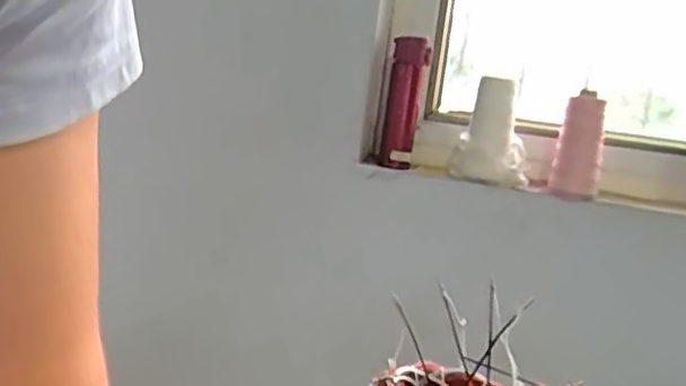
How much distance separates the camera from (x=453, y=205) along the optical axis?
48.32 inches

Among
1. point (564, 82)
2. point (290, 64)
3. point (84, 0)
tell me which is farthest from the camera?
point (564, 82)

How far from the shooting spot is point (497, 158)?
1.08 meters

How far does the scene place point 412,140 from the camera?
1.15 metres

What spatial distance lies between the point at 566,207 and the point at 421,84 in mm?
306

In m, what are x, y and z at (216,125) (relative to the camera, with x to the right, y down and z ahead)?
(-0.188, -0.099, 1.039)

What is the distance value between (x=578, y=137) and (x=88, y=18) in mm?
928

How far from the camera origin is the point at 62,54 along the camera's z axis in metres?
0.24

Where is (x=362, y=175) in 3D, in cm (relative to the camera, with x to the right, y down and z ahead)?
(3.2, -2.8, 112.7)

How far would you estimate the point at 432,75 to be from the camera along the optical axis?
115.6 centimetres

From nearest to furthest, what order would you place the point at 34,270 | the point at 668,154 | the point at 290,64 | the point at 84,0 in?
1. the point at 84,0
2. the point at 34,270
3. the point at 290,64
4. the point at 668,154

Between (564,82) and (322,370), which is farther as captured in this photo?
(564,82)

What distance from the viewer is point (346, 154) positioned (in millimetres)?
1122

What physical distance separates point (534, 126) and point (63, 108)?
100.3 centimetres

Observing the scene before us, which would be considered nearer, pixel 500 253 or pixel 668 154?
pixel 500 253

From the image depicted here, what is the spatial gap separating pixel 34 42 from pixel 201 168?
0.82 meters

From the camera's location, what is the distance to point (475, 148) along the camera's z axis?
110.0cm

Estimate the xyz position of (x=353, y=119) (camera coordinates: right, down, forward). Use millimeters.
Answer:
(17, -118, 1124)

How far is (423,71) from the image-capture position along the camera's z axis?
115.1cm

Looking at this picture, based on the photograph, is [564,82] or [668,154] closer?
[564,82]

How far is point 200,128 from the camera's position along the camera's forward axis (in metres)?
1.04

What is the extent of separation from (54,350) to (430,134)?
3.092 feet

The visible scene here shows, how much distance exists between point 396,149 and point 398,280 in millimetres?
215
